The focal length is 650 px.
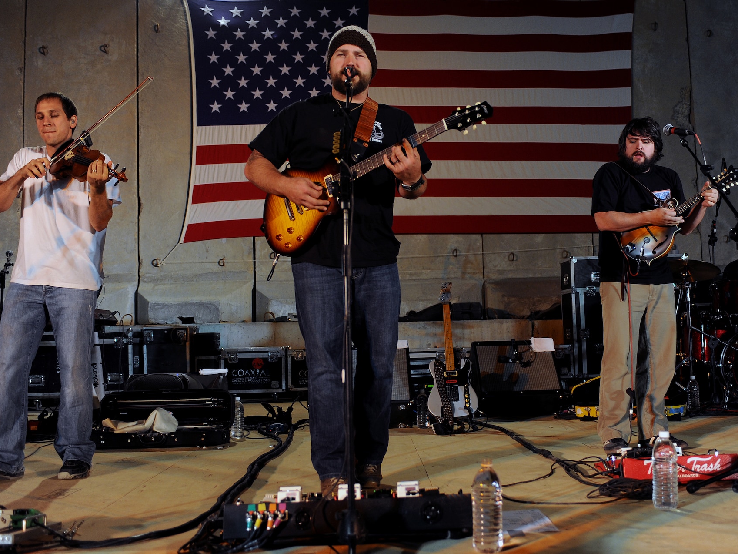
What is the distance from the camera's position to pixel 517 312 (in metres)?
8.69

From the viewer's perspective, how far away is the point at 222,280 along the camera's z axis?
29.2 ft

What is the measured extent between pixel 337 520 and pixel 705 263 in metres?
4.73

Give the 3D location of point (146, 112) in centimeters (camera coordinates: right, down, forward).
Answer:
(-308, -228, 910)

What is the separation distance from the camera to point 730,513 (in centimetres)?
242

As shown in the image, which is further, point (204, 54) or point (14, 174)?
point (204, 54)

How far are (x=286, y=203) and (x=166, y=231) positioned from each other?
6.72m

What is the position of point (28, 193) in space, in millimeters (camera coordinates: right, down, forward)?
(-1876, -463, 3638)

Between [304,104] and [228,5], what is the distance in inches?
257

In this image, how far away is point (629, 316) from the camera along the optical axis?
11.9 ft

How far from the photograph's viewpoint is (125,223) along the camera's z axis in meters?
9.05

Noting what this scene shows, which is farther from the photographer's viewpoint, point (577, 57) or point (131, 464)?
point (577, 57)

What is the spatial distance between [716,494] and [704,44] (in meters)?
8.27

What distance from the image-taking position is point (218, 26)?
8.51m

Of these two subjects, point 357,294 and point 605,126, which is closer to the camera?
point 357,294

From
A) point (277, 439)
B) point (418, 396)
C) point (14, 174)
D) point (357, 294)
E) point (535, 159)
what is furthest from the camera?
point (535, 159)

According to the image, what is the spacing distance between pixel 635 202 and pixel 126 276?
7.14m

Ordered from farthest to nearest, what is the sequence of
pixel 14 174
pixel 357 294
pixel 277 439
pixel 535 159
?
pixel 535 159
pixel 277 439
pixel 14 174
pixel 357 294

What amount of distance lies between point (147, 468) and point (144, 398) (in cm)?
120

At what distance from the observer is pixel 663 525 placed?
2.30 m

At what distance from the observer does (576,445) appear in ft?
13.8

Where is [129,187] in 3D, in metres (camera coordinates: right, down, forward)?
(-3.32, -1.24, 9.11)

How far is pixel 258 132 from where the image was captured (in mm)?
8382
